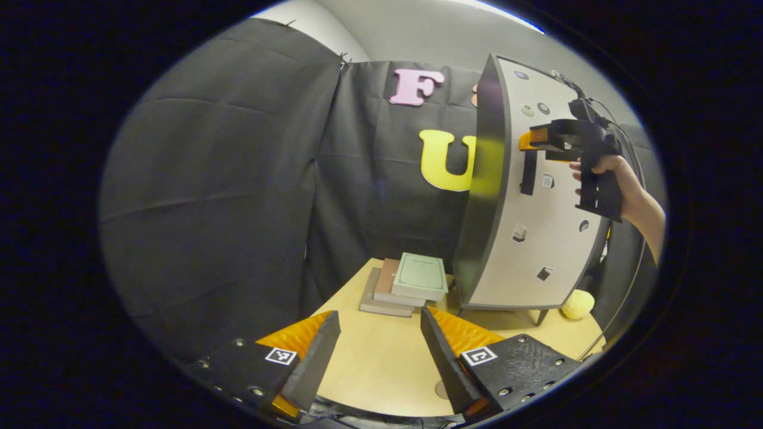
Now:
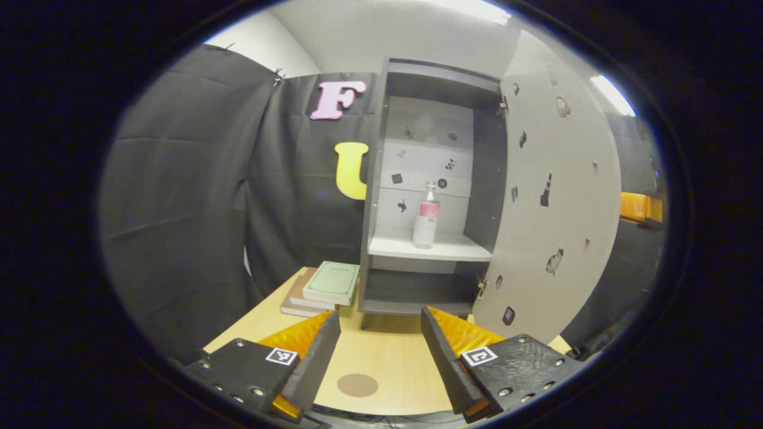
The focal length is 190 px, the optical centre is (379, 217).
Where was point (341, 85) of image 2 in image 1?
[419, 73]
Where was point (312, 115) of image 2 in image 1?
[391, 100]
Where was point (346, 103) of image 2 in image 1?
[426, 92]
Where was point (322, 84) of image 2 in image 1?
[397, 71]
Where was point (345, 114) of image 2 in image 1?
[426, 102]
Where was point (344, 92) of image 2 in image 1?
[423, 80]
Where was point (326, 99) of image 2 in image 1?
[404, 86]
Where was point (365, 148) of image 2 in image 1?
[451, 137]
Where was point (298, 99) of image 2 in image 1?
[373, 83]
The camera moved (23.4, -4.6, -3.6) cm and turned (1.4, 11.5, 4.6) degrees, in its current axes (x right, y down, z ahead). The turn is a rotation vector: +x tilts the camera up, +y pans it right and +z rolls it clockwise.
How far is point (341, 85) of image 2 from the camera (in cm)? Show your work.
In image 1: (419, 73)
Lens distortion: too large to triangulate
Depth ≈ 93.0 cm
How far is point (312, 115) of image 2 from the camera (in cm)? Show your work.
In image 1: (391, 100)
Lens distortion: too large to triangulate
Depth ≈ 95.8 cm
